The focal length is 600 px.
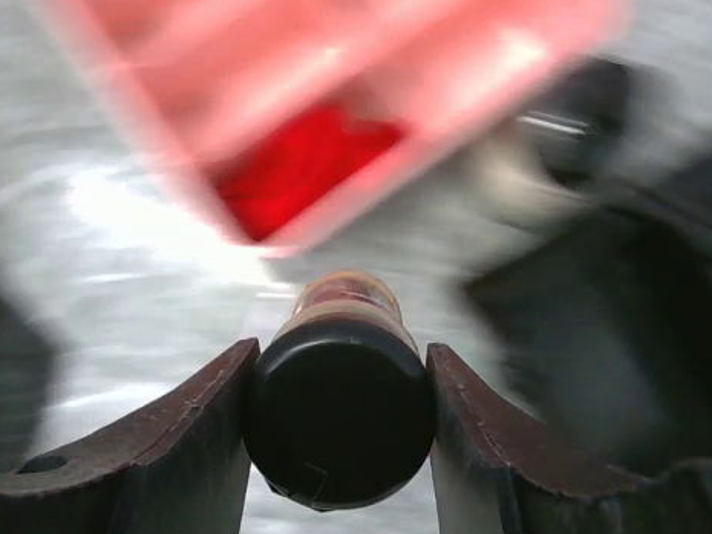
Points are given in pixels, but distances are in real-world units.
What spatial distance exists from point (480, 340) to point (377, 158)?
0.128 m

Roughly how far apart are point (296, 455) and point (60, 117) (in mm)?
329

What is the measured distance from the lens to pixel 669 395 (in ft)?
1.196

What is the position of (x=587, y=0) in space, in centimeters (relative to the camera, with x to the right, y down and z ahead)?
(12.4, -14.3, 32.3)

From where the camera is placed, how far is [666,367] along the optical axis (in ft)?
1.201

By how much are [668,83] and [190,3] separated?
1.005ft

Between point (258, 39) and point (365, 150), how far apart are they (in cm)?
9.4

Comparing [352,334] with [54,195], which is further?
[54,195]

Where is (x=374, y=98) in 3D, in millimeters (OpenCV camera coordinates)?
(10, -93, 334)

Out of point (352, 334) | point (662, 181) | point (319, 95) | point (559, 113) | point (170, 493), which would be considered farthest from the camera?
point (662, 181)

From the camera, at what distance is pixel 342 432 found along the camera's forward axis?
126mm

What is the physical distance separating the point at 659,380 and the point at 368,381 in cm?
30.6

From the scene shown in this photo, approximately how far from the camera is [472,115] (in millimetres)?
292

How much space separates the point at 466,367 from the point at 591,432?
28.0 cm

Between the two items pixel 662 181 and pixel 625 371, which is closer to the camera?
pixel 662 181

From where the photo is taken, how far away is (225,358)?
0.130m

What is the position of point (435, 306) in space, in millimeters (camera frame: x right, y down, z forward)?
(49, 24, 368)

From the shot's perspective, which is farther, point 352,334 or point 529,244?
point 529,244

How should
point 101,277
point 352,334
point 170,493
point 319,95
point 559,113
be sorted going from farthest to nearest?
point 101,277
point 319,95
point 559,113
point 352,334
point 170,493

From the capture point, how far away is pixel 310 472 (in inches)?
5.01

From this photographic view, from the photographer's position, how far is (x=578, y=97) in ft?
0.866

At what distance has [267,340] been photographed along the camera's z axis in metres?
0.364

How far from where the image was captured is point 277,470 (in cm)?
12.7
